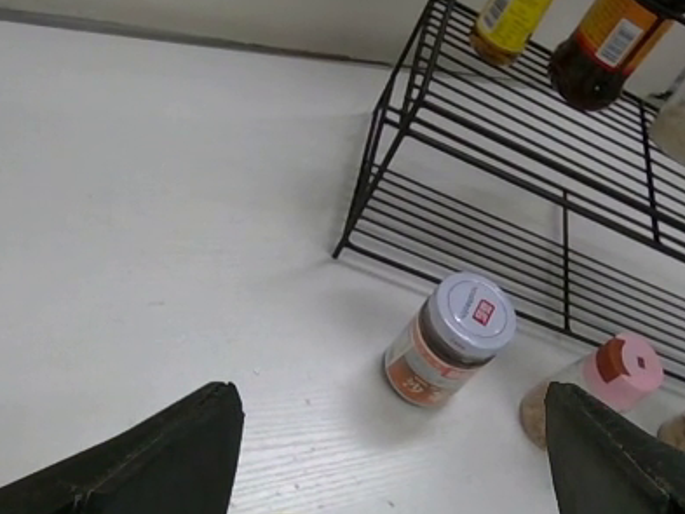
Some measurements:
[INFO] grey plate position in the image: No grey plate in view
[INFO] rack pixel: <588, 243>
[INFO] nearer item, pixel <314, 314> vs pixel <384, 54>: Pixel <314, 314>
